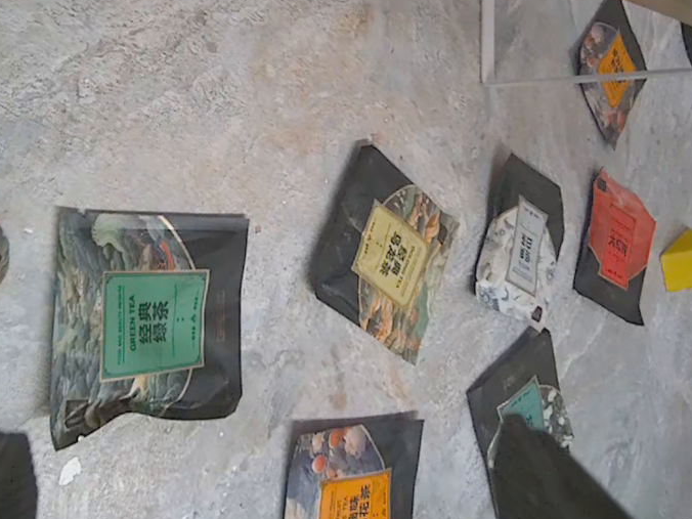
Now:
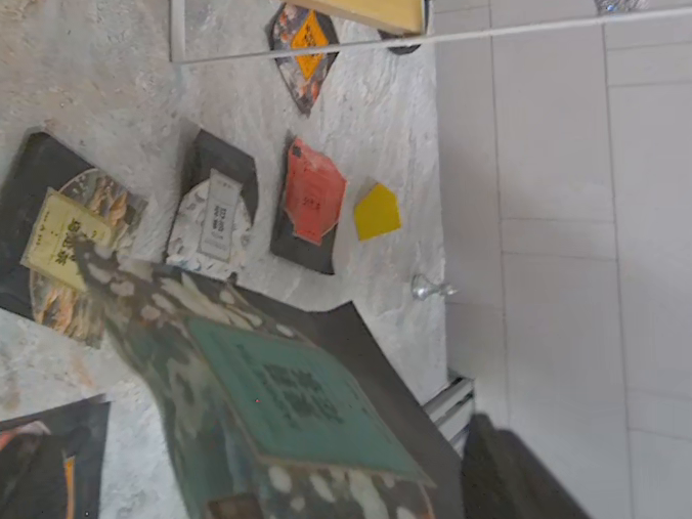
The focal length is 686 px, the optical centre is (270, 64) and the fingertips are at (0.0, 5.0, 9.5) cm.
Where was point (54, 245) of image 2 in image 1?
[379, 255]
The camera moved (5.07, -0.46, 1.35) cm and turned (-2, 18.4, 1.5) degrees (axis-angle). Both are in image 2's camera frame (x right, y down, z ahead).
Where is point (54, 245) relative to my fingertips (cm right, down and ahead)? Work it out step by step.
Same point in image 1: (379, 255)
Lens distortion: small
Without the rotation = (379, 255) rotated by (2, -18.4, -1.5) degrees = (161, 229)
Shift in x = 161 − 54 = 107 px
Pixels from centre = 161 − 270 = -109 px
Depth = (focal length × move right − pixels from centre × move ahead) ÷ shift = (686 × 5.07 − (-109) × 1.35) ÷ 107 = (3478.02 − (-147.15)) ÷ 107 = 3625.17 ÷ 107 = 33.9 cm
Right of the camera ≈ -10.6 cm
Down from the camera ≈ 8.3 cm
From the fingertips = (right, down, depth) − fingertips = (-10.6, 8.3, 33.9) − (0.0, 5.0, 9.5) = (-10.6, 3.3, 24.4) cm
Between the fingers? no
